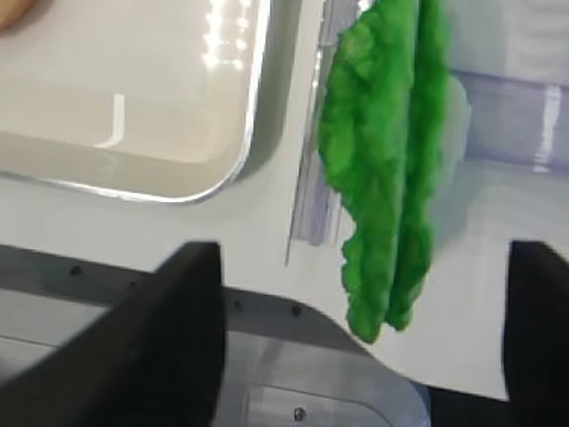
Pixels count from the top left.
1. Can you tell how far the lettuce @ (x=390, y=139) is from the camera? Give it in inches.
6
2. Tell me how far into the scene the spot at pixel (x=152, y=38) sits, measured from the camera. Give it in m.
0.29
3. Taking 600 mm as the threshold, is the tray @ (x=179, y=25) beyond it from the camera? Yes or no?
No.
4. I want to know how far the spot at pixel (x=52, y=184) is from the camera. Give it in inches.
11
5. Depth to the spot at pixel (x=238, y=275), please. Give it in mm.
313
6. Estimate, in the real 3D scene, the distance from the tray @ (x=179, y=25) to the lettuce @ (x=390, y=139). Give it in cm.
15
